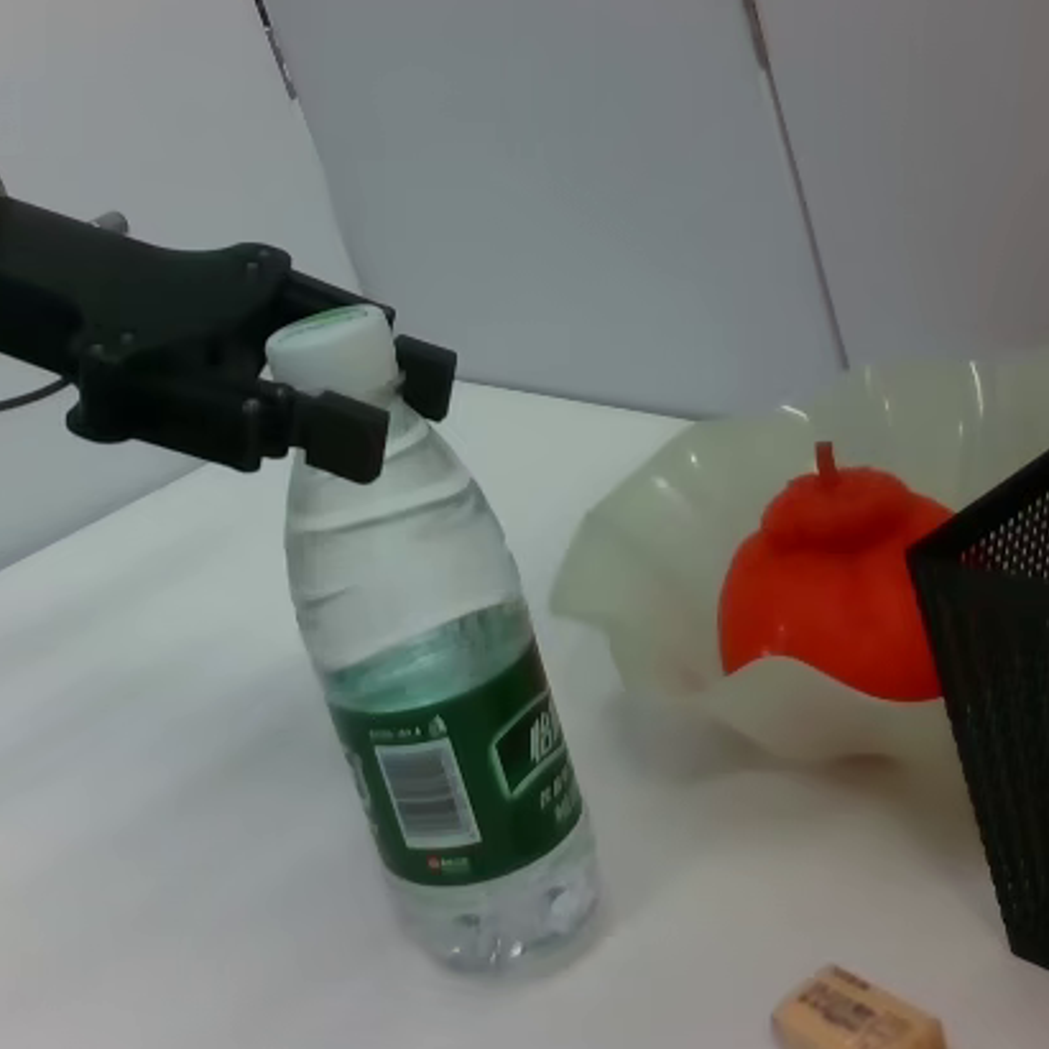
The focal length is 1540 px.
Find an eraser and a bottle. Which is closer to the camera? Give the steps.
Eraser: pixel (861, 1017), depth: about 35.0 cm
Bottle: pixel (432, 680), depth: about 39.5 cm
Depths: 35.0 < 39.5
Answer: eraser
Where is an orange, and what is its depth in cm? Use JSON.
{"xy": [835, 580], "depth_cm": 45.5}
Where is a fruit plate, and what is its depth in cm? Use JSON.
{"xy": [644, 575], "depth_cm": 52.8}
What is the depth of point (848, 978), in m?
0.362
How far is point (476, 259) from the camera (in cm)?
85.7
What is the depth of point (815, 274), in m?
0.633
